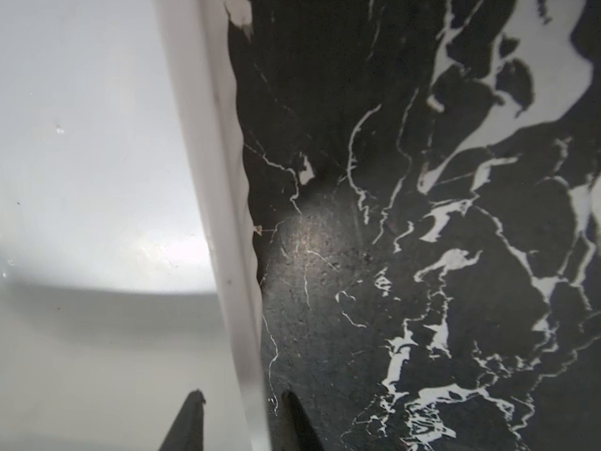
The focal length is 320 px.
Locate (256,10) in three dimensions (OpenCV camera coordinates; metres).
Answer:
(-0.014, -0.059, 0.093)

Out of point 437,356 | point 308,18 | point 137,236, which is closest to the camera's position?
point 308,18

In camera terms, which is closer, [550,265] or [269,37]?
[269,37]

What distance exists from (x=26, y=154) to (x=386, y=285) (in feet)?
0.52

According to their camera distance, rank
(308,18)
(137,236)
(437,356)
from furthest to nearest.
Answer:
(437,356), (137,236), (308,18)

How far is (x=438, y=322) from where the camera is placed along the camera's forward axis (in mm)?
152

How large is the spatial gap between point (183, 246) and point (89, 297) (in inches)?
2.59

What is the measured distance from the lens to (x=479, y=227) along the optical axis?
12.8 centimetres

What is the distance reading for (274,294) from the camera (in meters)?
0.15

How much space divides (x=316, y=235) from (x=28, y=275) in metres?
0.15

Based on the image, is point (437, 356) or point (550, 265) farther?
point (437, 356)

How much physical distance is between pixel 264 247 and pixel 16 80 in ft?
0.36

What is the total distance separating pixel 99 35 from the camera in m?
0.09

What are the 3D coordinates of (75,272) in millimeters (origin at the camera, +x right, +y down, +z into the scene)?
(-112, 22, 139)

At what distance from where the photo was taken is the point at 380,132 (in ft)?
0.37

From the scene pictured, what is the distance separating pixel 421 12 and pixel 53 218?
0.15 metres

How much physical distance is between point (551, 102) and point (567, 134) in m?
0.01

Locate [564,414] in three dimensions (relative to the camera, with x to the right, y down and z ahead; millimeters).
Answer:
(123, 84, 177)

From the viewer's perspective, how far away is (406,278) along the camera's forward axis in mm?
141

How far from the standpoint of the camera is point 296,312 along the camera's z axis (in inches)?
5.99

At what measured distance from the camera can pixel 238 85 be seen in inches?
4.07

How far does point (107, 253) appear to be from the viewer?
13.3cm

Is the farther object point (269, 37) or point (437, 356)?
point (437, 356)
